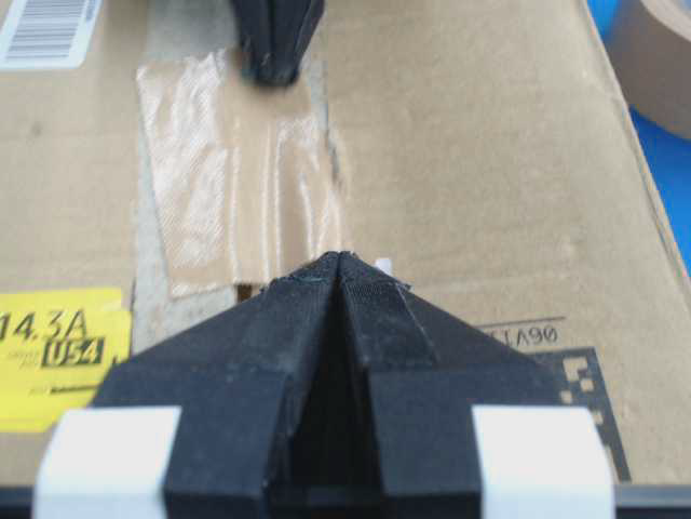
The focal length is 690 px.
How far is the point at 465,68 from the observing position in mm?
177

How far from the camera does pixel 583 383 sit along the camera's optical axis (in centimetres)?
13.6

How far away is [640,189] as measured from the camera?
0.16 meters

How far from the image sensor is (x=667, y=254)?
15.0cm

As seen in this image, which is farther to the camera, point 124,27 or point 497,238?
point 124,27

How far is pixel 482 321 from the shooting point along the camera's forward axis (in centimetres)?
14.3

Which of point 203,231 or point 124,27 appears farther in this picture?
point 124,27

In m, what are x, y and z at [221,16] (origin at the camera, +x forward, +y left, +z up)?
(0.186, 0.031, 0.061)

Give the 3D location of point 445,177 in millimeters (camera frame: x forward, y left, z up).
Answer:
(161, -26, 16)

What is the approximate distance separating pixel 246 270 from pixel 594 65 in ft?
0.34

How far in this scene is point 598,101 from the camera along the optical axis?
0.17 meters

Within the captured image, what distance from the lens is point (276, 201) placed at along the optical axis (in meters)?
0.16

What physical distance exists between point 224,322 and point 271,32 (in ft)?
0.32

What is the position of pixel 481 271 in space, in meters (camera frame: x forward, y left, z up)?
(0.149, -0.031, -0.006)

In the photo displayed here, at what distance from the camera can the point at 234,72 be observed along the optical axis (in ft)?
0.57

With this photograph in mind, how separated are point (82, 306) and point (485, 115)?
0.339ft

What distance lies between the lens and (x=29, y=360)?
141 mm

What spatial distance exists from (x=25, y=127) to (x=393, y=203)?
9.5cm

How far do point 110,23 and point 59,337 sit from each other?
0.09 metres

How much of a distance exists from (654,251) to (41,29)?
0.17 m
